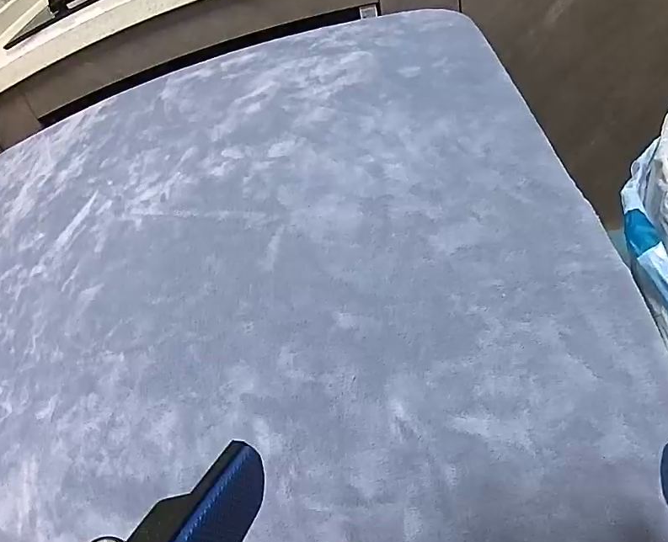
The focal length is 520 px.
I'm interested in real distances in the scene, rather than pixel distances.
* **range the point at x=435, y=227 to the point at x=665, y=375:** 5.7 inches
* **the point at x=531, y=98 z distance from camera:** 32.2 inches
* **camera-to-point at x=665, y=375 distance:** 7.5 inches
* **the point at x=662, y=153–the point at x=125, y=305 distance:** 13.8 inches
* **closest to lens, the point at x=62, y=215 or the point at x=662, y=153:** The point at x=662, y=153
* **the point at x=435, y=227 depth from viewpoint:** 11.1 inches
